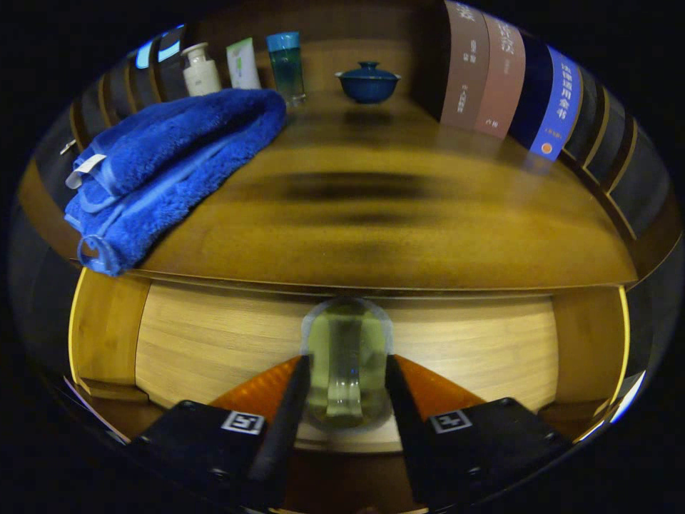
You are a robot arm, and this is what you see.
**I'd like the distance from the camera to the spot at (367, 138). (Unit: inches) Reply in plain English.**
The spot at (367, 138) appears at a camera distance of 6.3 inches.

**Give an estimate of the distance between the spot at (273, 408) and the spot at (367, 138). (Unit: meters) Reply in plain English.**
The segment joining the spot at (273, 408) and the spot at (367, 138) has a length of 0.204 meters.

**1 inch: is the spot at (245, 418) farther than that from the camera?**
Yes

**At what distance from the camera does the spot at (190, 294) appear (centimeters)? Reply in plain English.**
The spot at (190, 294) has a depth from the camera of 20.6 centimeters.

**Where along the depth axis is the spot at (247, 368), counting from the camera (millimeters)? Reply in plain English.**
In this image, the depth of the spot at (247, 368) is roughly 170 millimeters.

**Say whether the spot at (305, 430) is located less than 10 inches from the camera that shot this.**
Yes

